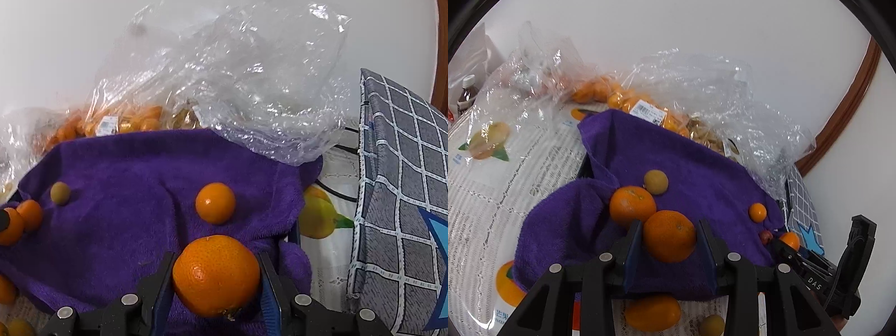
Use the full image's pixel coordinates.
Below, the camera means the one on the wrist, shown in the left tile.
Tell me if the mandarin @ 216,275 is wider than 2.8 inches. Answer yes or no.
no
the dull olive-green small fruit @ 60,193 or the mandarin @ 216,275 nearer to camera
From the camera's viewpoint, the closer of the dull olive-green small fruit @ 60,193 and the mandarin @ 216,275 is the mandarin.
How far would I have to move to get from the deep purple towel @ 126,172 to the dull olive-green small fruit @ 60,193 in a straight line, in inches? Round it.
The Euclidean distance from the deep purple towel @ 126,172 to the dull olive-green small fruit @ 60,193 measures 3 inches.
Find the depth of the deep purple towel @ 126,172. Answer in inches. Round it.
The deep purple towel @ 126,172 sits 10 inches from the camera.
